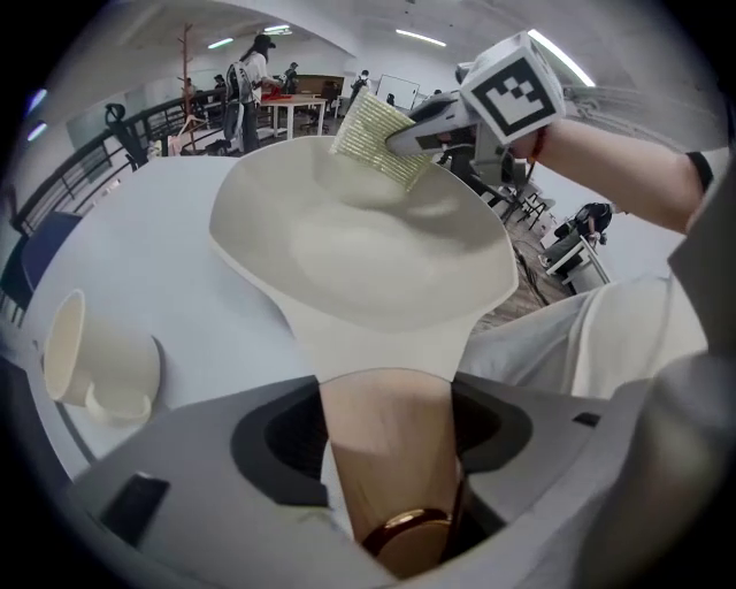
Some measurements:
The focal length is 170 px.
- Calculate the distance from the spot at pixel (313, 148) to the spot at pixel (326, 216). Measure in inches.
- 4.0 in.
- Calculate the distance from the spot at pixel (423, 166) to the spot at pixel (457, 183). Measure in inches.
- 2.2 in.
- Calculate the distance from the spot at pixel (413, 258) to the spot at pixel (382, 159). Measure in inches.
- 5.6 in.
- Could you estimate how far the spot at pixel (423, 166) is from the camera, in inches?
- 8.6 in.
